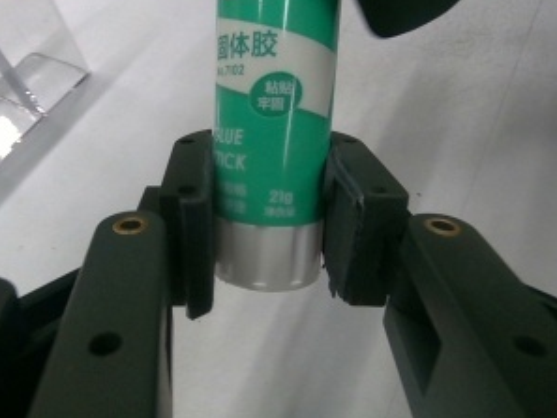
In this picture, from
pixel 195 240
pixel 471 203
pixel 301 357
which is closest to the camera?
pixel 195 240

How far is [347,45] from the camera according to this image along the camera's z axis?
0.235 meters

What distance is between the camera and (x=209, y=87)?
0.736 feet

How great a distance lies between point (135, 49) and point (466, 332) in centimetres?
25.4

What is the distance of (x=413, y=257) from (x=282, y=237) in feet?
0.086

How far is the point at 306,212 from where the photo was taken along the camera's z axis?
88mm

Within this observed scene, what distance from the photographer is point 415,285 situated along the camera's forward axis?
0.074 metres

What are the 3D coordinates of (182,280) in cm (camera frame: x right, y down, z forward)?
(-1.8, 1.4, 7.6)

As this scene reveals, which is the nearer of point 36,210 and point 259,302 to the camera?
point 259,302

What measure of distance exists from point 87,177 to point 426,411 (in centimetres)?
18.4

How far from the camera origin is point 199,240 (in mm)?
74

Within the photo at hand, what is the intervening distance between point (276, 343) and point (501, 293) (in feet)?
0.329

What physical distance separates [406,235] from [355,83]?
0.160 m

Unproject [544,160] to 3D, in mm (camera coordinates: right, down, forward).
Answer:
(113, -21, 186)

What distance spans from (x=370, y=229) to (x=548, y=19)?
23.2cm

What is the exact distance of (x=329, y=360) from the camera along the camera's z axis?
145mm

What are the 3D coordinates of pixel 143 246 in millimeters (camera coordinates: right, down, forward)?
(-22, 6, 63)

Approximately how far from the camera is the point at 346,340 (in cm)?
14.8

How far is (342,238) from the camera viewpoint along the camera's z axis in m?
0.084

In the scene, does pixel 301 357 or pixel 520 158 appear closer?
pixel 301 357

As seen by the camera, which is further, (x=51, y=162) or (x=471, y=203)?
(x=51, y=162)

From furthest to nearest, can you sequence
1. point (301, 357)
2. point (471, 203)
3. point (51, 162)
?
1. point (51, 162)
2. point (471, 203)
3. point (301, 357)

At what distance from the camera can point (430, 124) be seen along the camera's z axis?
0.200 metres
